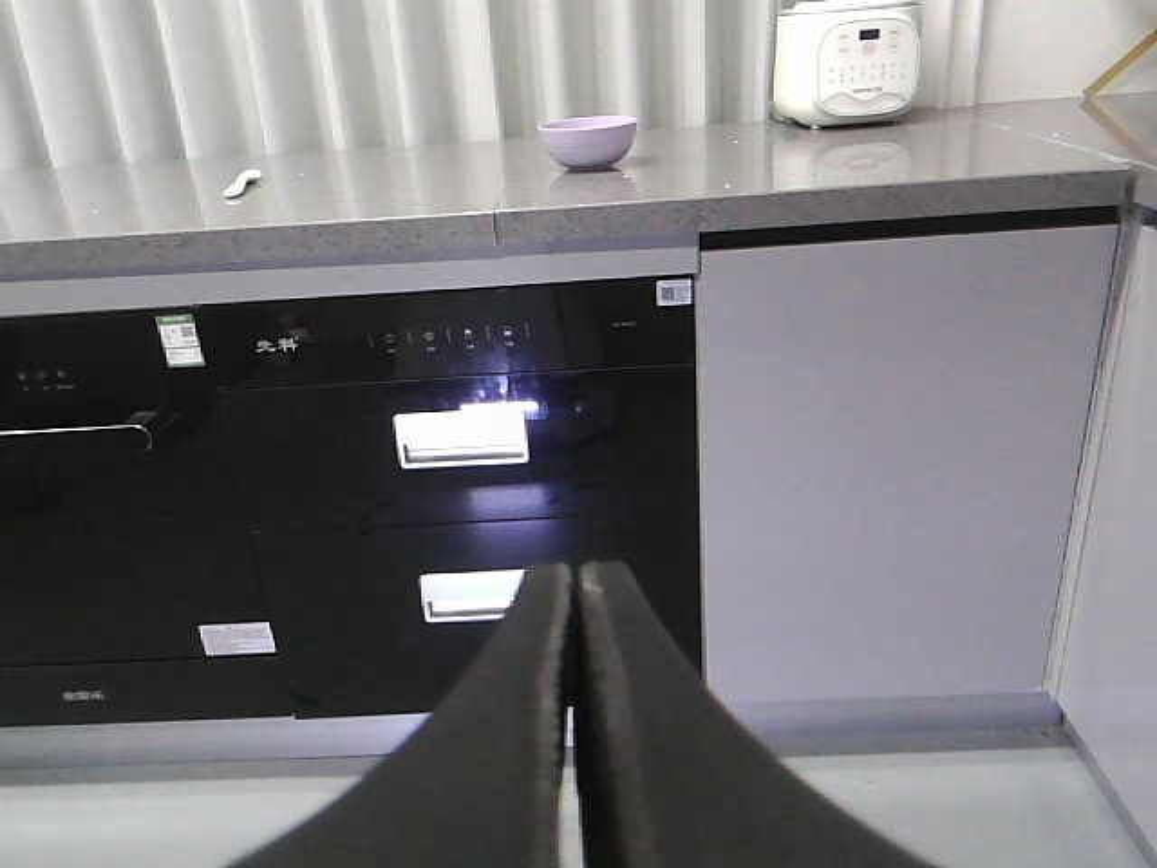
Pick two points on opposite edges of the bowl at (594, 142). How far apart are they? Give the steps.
Physical span ≈ 11.8 cm
Edges: (543, 142), (631, 142)
Span in pixels = 631 - 543 = 88 px
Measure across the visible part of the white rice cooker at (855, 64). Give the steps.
Physical span ≈ 21.1 cm
Edges: (774, 64), (919, 64)
Span in pixels = 919 - 774 = 145 px
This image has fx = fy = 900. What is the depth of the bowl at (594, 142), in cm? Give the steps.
Depth = focal length × physical span / span in pixels = 900 × 11.8 / 88 = 120.7 cm
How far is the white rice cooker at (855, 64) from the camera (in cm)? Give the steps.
Depth = focal length × physical span / span in pixels = 900 × 21.1 / 145 = 131.0 cm
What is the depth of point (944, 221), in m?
1.00
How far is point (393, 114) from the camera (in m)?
1.58
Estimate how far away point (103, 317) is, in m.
1.06
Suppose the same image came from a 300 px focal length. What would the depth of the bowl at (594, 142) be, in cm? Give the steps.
Depth = focal length × physical span / span in pixels = 300 × 11.8 / 88 = 40.2 cm
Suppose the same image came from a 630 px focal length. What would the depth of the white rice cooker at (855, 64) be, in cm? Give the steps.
Depth = focal length × physical span / span in pixels = 630 × 21.1 / 145 = 91.7 cm
